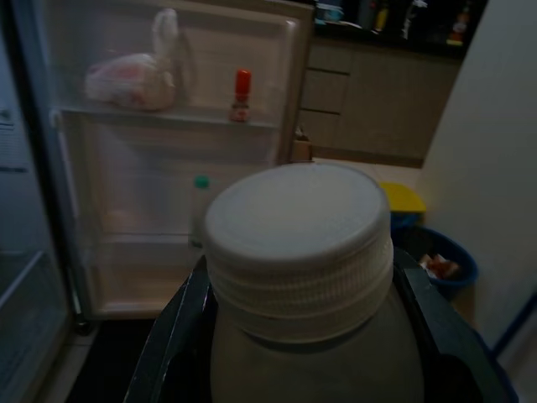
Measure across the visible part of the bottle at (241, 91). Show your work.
Real size ≈ 7.6 cm
Opposite edges: (239, 121), (244, 70)
Size in the image = √((244 − 239)² + (121 − 70)²) = 51 px
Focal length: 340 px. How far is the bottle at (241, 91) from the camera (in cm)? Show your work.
Depth = focal length × real size / size in the image = 340 × 7.6 / 51 = 50.7 cm
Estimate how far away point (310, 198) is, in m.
0.07
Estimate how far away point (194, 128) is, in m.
0.53
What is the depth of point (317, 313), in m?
0.06
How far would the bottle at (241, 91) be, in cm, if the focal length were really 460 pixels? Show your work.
Depth = focal length × real size / size in the image = 460 × 7.6 / 51 = 68.5 cm
